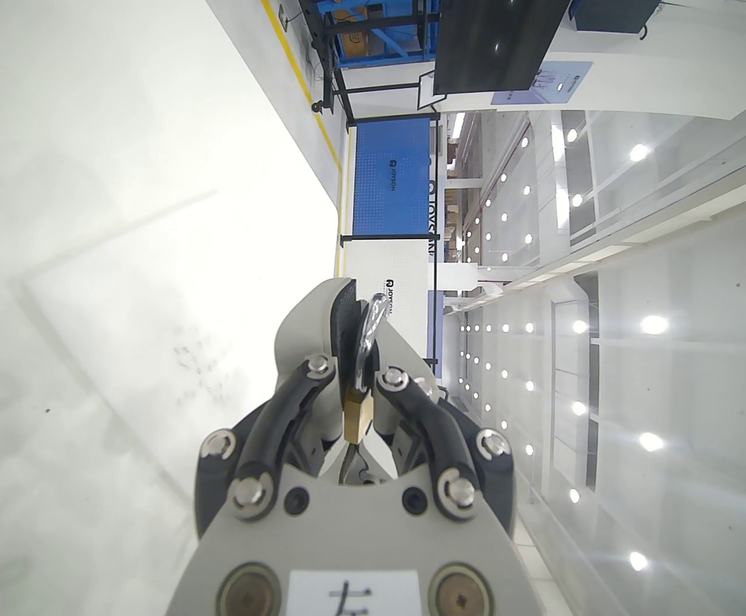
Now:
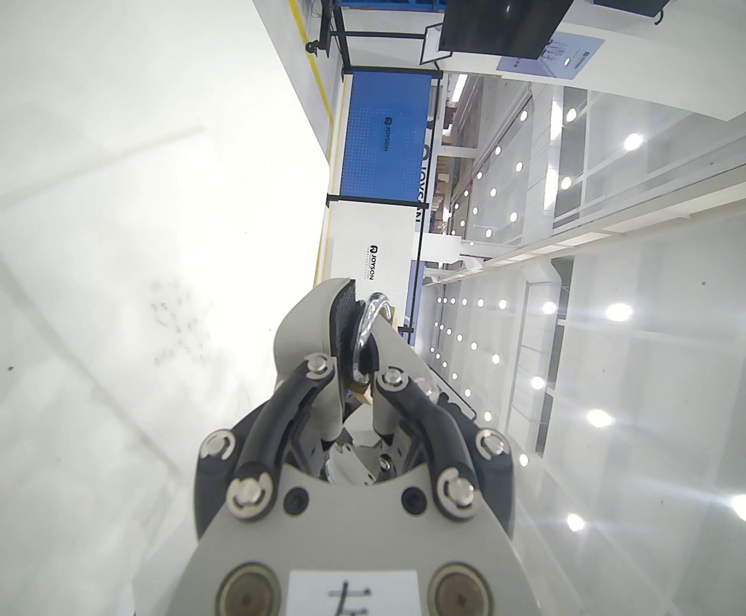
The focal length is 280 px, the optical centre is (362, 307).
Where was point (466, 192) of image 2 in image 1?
[477, 220]
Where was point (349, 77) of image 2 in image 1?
[354, 129]
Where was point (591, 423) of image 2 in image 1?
[642, 448]
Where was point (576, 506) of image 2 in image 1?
[637, 541]
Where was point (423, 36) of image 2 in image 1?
[418, 84]
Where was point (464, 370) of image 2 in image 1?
[497, 400]
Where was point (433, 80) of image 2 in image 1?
[432, 122]
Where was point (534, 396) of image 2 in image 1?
[577, 424]
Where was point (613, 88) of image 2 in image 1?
[609, 105]
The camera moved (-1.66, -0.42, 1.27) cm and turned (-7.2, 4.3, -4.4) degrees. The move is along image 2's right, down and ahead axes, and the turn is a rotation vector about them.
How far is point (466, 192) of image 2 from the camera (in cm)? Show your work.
Same point in image 1: (477, 220)
Lens distortion: small
Without the rotation = (477, 220) rotated by (7.2, -4.3, 4.4) degrees = (465, 192)
Disparity in x = 465 − 466 = -1 px, too small to triangulate
Estimated depth ≈ 891.5 cm
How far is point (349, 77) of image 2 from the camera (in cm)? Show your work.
Same point in image 1: (354, 129)
Lens distortion: too large to triangulate
Estimated depth ≈ 287.2 cm
